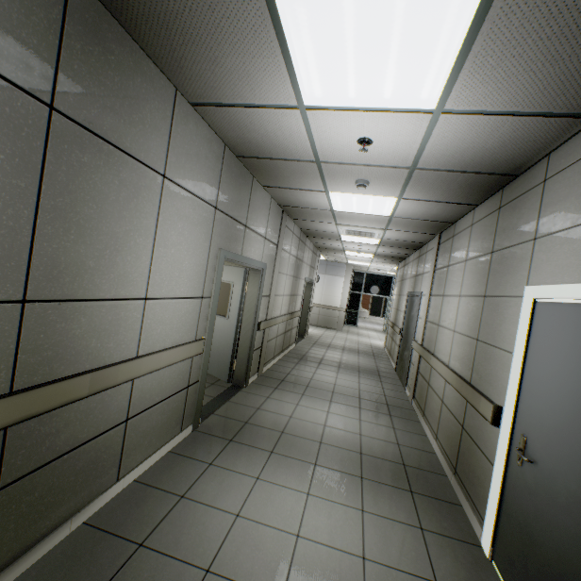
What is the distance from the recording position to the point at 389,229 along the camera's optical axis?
608cm

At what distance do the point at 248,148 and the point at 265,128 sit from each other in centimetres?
54

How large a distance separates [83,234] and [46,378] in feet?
2.84

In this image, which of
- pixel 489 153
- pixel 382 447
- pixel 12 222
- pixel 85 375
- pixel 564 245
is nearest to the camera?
pixel 12 222

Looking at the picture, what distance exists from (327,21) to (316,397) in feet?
16.4

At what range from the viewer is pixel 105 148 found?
1.87m

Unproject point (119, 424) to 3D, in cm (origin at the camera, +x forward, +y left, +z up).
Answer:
(239, 135, -106)

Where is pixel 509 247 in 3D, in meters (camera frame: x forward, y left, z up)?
(2.92, -2.12, 0.42)

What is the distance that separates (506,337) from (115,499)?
140 inches

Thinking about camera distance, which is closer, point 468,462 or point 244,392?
point 468,462

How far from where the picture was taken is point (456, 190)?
351cm

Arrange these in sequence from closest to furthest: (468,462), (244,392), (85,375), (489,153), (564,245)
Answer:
(85,375), (564,245), (489,153), (468,462), (244,392)

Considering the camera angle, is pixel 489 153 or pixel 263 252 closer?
pixel 489 153

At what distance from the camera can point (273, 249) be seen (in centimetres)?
572

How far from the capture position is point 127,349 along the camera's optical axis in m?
2.35

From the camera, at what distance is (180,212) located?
2723mm

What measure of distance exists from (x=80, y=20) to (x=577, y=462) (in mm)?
3638

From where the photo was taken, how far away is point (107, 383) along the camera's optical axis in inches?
83.5

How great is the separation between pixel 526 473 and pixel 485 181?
2.67 meters

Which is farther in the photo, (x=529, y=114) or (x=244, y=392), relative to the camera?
(x=244, y=392)

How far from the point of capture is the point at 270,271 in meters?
5.70

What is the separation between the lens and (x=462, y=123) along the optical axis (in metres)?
2.24

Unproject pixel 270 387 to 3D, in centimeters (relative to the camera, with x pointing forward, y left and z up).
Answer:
(548, 37, -175)
